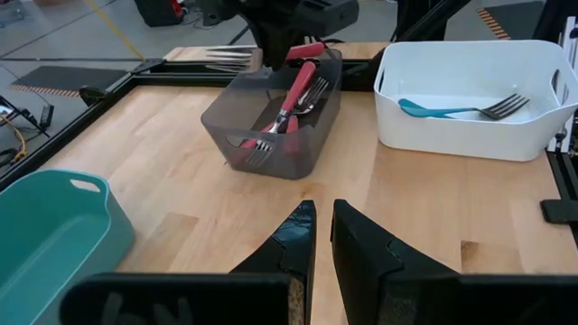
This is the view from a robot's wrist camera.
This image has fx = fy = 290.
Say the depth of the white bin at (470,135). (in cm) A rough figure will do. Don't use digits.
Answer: Thirty-two centimetres
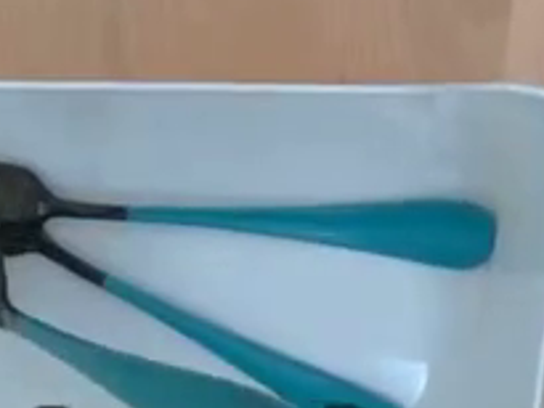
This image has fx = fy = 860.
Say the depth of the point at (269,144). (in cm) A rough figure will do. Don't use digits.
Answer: Twenty-four centimetres
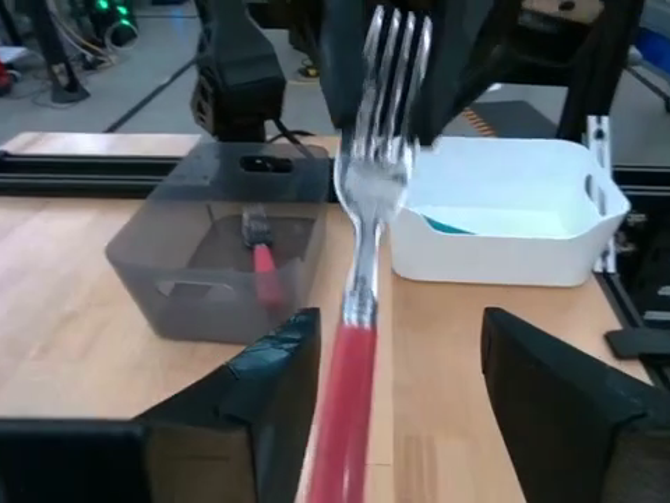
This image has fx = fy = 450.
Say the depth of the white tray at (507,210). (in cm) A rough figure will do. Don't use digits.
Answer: Forty-eight centimetres
